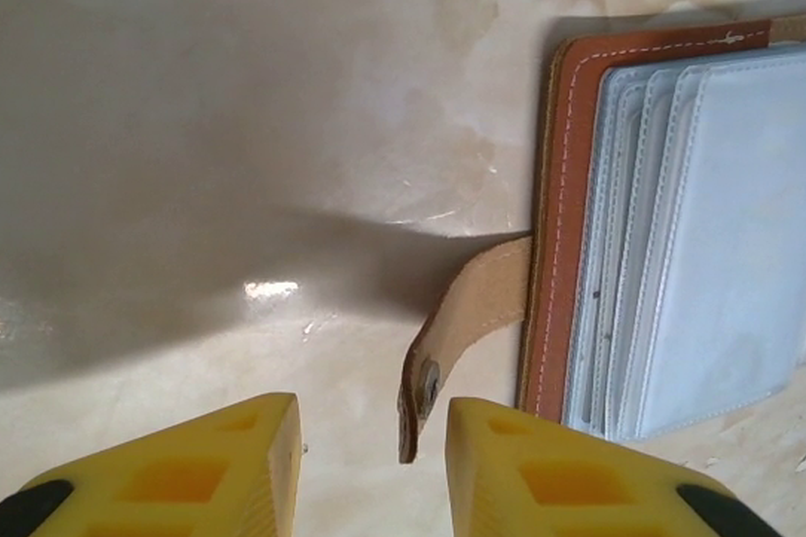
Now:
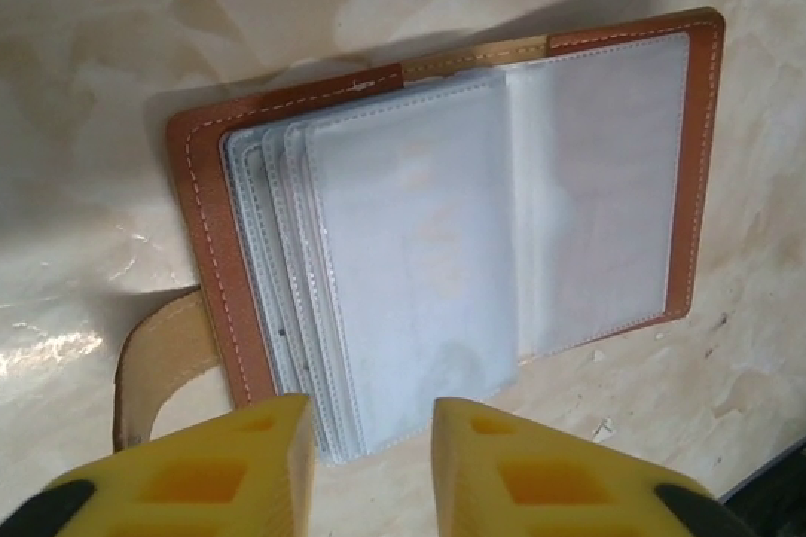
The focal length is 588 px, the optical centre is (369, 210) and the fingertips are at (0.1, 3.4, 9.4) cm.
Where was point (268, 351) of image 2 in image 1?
[576, 313]
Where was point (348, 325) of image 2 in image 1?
[668, 296]
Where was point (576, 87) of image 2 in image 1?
out of view
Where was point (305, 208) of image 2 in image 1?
[671, 162]
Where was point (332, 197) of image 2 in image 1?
[699, 153]
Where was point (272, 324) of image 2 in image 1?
[589, 284]
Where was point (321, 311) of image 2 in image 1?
[648, 277]
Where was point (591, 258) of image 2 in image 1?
out of view
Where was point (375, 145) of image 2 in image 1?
[752, 102]
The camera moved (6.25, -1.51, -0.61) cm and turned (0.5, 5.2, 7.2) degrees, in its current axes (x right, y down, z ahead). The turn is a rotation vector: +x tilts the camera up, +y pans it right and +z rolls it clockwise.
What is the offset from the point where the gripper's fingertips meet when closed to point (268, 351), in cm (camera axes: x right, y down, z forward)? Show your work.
Same point in image 1: (576, 313)
Lens distortion: small
Corrected for the turn = (576, 313) rotated by (-0.5, -5.2, -7.2) degrees = (529, 293)
Disparity in x = 529 - 268 = 261 px
Pixels from centre = 529 - 369 = 160 px
Depth = (focal length · move right - pixels from centre · move ahead) / disparity = (588 · 6.25 - 160 · (-0.61)) / 261 = (3675 - (-97.6)) / 261 = 3772.6 / 261 = 14.5 cm
Right of the camera = (x - centre x) · depth / focal length = (268 - 369) · 14.5 / 588 = -2.5 cm
Down from the camera = (y - centre y) · depth / focal length = (351 - 210) · 14.5 / 588 = 3.5 cm
From the fingertips = (right, down, depth) - fingertips = (-2.5, 3.5, 14.5) - (0.1, 3.4, 9.4) = (-2.6, 0.1, 5.1) cm
Between the fingers? no
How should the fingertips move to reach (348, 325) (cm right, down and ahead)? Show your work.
Same point in image 1: (668, 296)
Lens distortion: small
Corrected for the turn = (668, 296) rotated by (-0.5, -5.2, -7.2) degrees = (612, 264)
Disparity in x = 612 - 348 = 264 px
Pixels from centre = 612 - 369 = 243 px
Depth = (focal length · move right - pixels from centre · move ahead) / disparity = (588 · 6.25 - 243 · (-0.61)) / 264 = (3675 - (-148.23)) / 264 = 3823.23 / 264 = 14.5 cm
Right of the camera = (x - centre x) · depth / focal length = (348 - 369) · 14.5 / 588 = -0.5 cm
Down from the camera = (y - centre y) · depth / focal length = (325 - 210) · 14.5 / 588 = 2.8 cm
From the fingertips = (right, down, depth) - fingertips = (-0.5, 2.8, 14.5) - (0.1, 3.4, 9.4) = (-0.6, -0.6, 5.1) cm
Between the fingers? no
